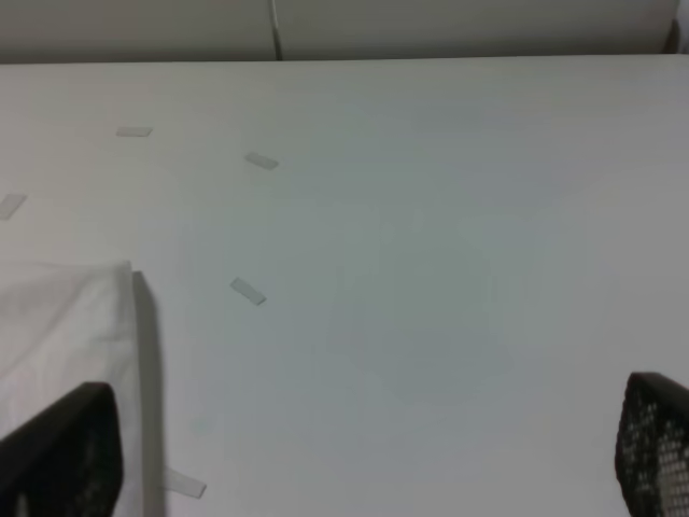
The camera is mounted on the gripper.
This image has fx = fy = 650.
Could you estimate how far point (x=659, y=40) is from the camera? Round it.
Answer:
64 centimeters
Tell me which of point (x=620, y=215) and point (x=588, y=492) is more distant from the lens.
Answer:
point (x=620, y=215)
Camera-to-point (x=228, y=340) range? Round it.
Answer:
40 centimeters
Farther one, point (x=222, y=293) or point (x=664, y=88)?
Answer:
point (x=664, y=88)
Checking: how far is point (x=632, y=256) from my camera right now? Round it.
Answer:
43 centimeters
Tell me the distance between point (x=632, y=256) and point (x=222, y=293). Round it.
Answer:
27 centimeters
